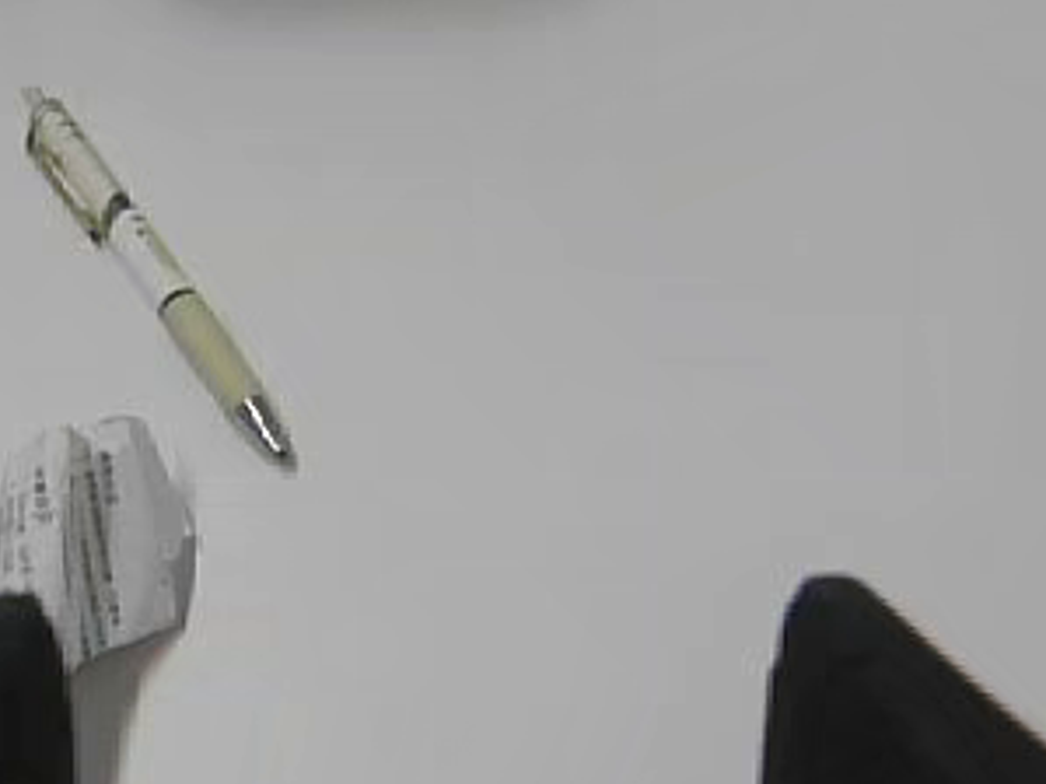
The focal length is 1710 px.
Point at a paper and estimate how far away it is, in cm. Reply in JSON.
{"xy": [89, 526], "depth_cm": 36.1}
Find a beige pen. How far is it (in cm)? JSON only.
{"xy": [64, 152], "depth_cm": 46.0}
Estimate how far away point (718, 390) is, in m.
0.417
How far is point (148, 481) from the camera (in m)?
0.379
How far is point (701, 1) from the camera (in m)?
0.502
